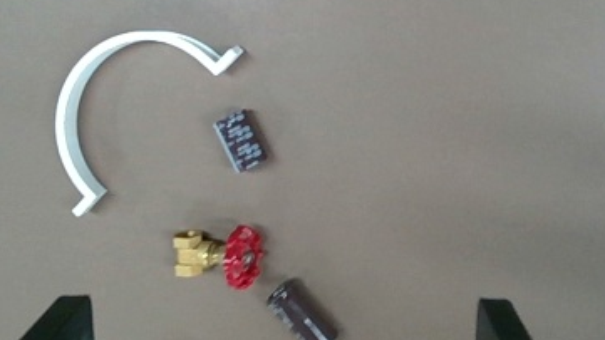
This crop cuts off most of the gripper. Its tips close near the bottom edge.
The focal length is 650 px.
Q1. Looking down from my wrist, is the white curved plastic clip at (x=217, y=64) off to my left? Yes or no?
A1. Yes

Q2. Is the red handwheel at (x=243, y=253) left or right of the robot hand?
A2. Left

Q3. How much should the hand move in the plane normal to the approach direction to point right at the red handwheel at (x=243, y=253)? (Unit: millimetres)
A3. 56 millimetres left; 102 millimetres down

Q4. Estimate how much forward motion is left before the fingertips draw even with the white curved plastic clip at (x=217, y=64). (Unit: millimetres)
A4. About 372 millimetres

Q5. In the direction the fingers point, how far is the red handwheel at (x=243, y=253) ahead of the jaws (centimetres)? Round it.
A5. About 35 centimetres

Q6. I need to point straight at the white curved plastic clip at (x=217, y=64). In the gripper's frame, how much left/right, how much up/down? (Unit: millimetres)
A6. 79 millimetres left; 50 millimetres up

